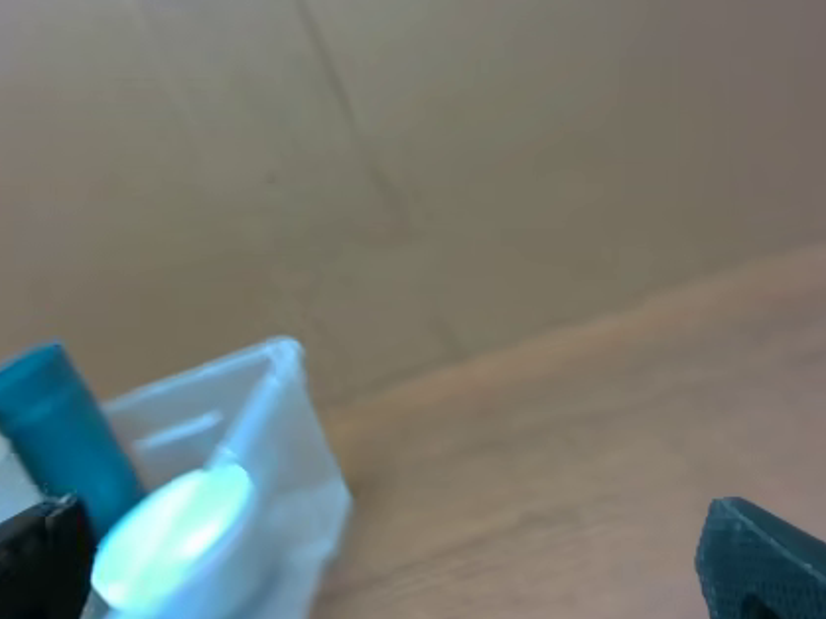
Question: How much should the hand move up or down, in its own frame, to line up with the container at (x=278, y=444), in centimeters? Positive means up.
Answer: -18.5

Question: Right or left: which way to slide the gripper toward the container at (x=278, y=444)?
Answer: left

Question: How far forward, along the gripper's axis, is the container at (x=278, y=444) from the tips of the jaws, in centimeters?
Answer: 26.6

